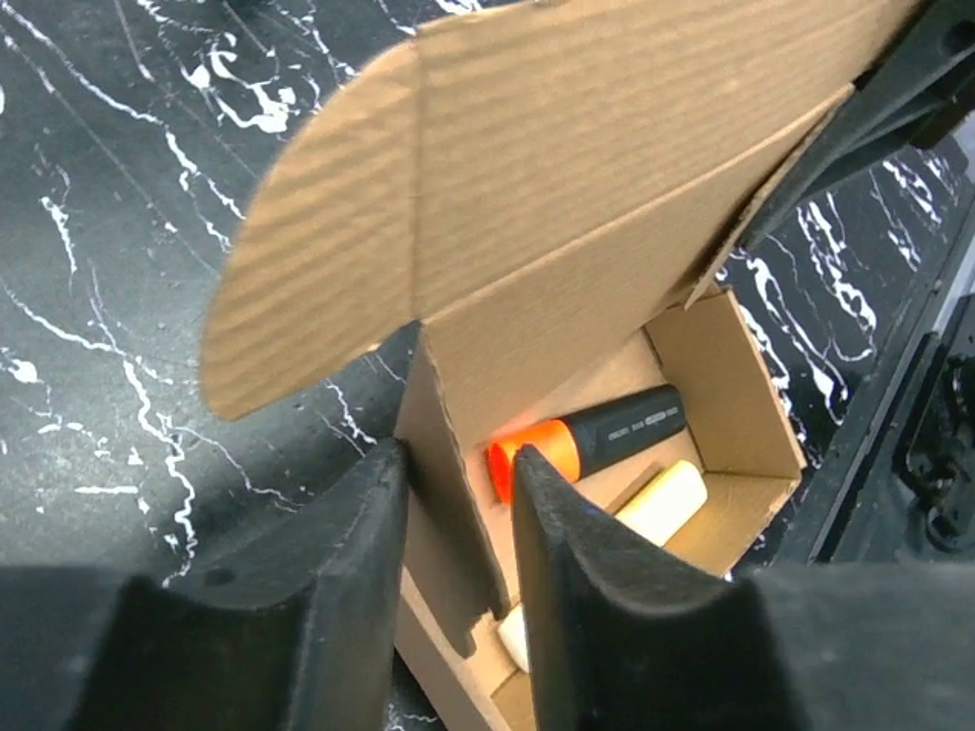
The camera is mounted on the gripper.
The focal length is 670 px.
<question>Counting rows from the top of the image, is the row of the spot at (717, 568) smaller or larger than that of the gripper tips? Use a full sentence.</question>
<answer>The row number is larger for the spot at (717, 568).</answer>
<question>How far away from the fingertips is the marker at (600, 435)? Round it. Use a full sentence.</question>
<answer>The gap from the gripper tips to the marker at (600, 435) is around 6 inches.</answer>
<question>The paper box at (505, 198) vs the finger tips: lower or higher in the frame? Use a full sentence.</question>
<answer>The paper box at (505, 198) is higher in the frame.</answer>
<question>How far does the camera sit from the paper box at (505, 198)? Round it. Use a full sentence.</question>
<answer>The depth of the paper box at (505, 198) is 4 inches.</answer>
